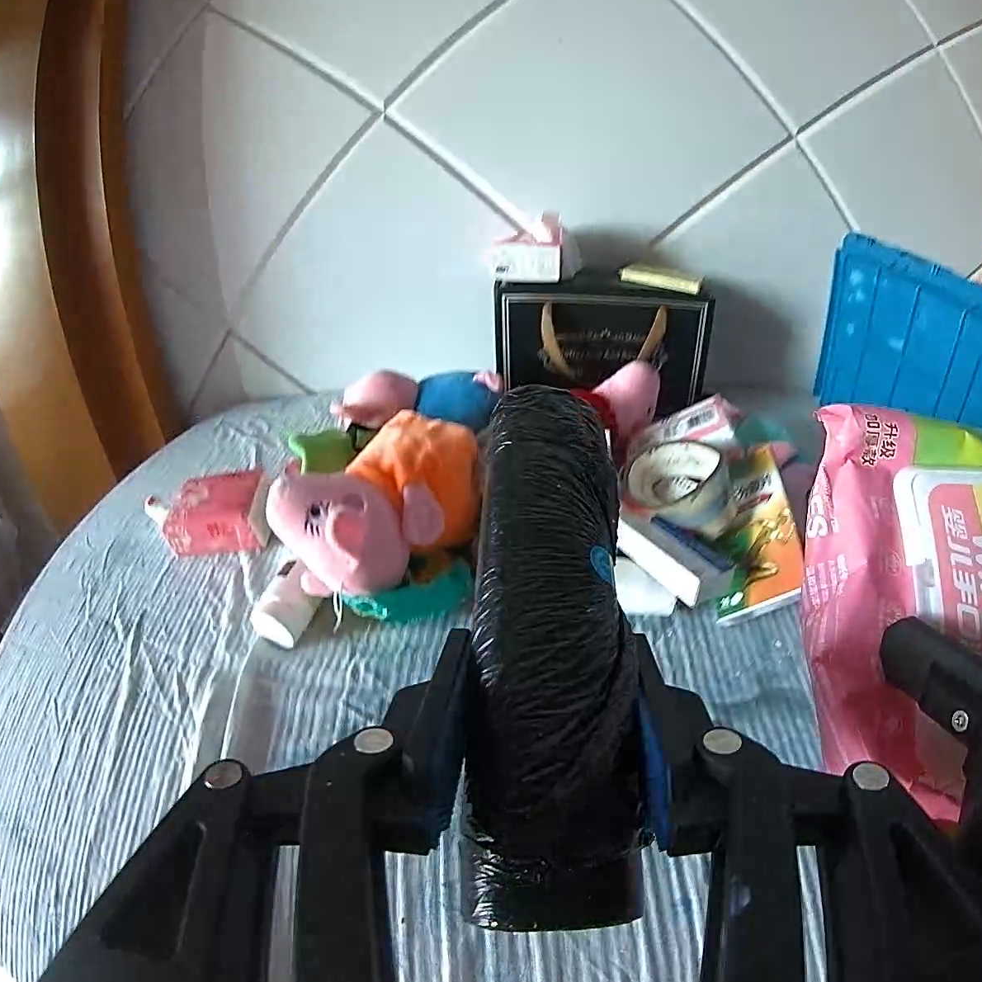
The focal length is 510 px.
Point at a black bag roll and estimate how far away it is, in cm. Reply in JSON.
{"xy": [554, 797], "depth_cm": 8.4}
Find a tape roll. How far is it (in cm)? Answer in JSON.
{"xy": [678, 481], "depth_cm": 41.8}
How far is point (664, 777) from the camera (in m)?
0.07
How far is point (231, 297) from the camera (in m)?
0.65
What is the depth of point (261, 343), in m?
0.70
